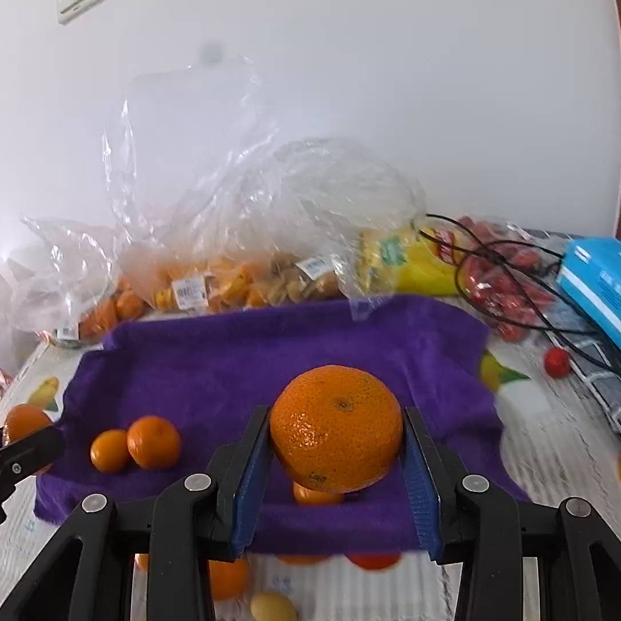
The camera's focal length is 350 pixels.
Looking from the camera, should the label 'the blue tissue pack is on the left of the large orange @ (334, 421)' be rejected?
Yes

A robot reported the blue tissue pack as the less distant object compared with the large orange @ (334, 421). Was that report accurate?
No

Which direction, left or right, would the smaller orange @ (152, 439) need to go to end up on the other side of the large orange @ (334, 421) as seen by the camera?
Right

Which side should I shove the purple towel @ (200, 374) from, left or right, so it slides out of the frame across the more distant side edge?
Left

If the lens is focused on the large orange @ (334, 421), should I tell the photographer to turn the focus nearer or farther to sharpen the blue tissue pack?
Farther

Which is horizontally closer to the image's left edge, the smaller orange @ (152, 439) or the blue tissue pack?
The smaller orange

